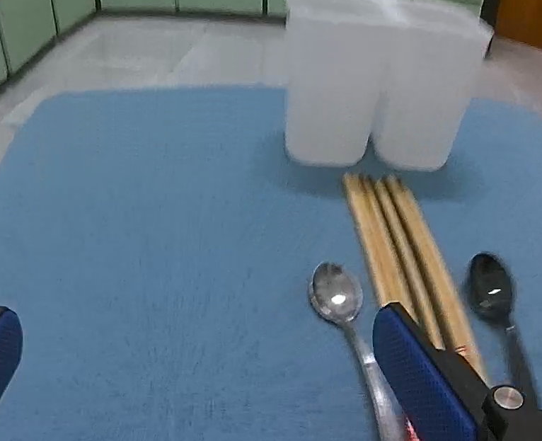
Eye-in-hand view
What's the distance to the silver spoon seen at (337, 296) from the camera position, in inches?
9.4 in
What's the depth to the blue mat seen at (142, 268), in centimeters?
24.9 cm
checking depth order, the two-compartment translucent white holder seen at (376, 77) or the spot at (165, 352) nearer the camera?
The spot at (165, 352)
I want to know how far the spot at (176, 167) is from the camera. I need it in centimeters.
32.1 cm
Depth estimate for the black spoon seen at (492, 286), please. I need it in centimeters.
23.7 cm
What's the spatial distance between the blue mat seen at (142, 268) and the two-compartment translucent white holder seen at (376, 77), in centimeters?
20.1 cm
